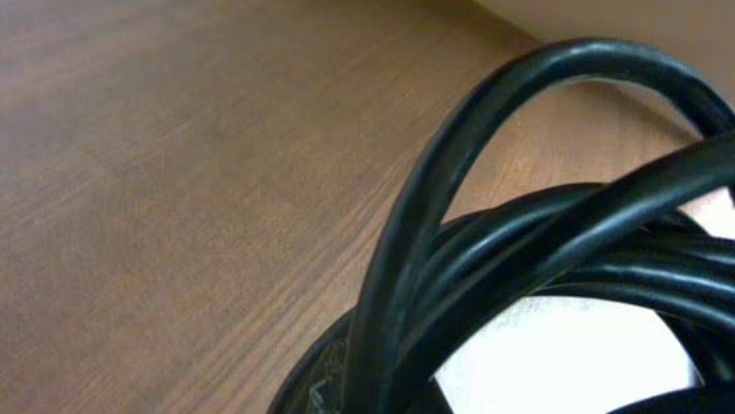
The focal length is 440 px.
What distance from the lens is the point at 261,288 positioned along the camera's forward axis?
0.984 feet

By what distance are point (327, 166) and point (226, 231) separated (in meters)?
0.111

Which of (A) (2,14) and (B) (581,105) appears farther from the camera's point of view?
(B) (581,105)

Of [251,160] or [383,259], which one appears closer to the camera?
[383,259]

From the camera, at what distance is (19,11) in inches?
15.41

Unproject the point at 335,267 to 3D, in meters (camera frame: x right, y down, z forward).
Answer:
(-0.024, 0.045, 0.328)

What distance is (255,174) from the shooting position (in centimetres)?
35.9

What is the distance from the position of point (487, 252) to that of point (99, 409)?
23.8cm

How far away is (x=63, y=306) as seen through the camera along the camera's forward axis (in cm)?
25.5

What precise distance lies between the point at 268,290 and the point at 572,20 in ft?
2.232

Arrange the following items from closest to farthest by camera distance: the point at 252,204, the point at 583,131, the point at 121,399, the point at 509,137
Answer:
1. the point at 121,399
2. the point at 252,204
3. the point at 509,137
4. the point at 583,131

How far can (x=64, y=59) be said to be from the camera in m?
0.373

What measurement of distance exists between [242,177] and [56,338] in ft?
0.536

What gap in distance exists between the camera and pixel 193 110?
0.383 metres

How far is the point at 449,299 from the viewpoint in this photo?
8.2 cm

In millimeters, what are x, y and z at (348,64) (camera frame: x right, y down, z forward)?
(-21, -164, 504)

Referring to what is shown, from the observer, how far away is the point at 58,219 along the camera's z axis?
285mm

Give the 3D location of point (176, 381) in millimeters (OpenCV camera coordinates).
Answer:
(-109, 99, 248)

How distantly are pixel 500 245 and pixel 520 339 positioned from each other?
0.287 m

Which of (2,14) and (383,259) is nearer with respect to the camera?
(383,259)

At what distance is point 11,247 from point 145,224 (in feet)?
0.239

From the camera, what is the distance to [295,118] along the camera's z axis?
0.417 meters

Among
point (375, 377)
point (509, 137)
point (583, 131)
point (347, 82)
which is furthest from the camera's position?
point (583, 131)
